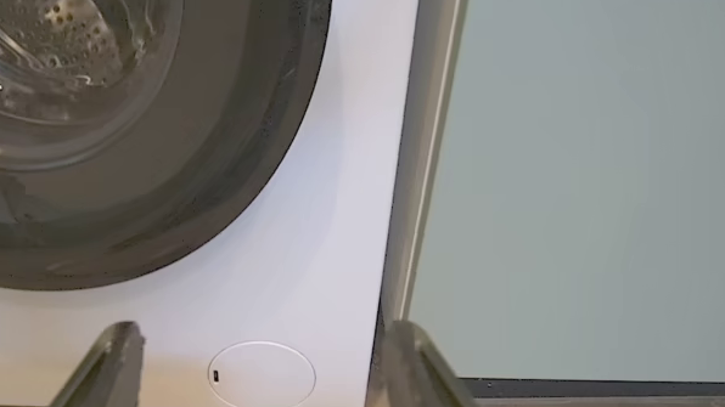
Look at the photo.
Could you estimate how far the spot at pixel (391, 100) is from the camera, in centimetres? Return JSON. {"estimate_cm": 46.7}
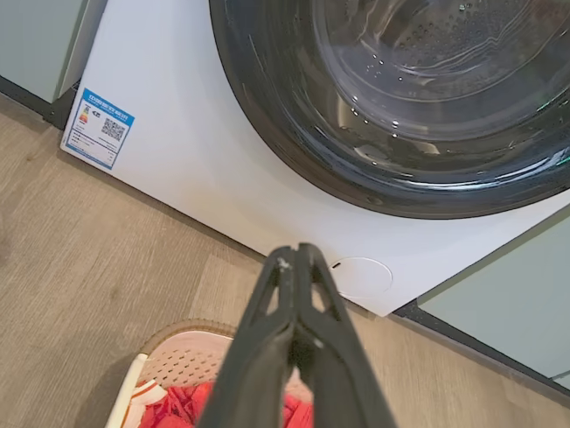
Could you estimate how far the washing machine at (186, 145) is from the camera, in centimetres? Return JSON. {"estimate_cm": 57.4}
